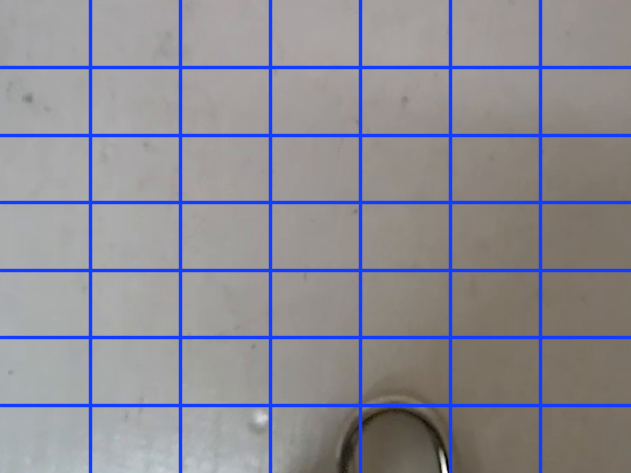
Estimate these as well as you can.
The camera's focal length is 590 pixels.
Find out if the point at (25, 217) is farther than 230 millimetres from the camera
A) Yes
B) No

B

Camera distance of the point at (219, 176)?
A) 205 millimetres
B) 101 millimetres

B

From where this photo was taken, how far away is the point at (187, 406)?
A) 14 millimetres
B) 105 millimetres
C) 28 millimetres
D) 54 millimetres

B

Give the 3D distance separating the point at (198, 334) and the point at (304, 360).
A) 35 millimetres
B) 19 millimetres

B

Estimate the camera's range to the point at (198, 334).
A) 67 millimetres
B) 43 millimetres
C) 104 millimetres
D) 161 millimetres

C

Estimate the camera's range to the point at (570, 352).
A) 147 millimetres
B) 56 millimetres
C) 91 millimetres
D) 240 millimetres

C

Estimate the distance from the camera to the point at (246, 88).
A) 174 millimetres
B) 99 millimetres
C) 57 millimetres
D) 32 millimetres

B

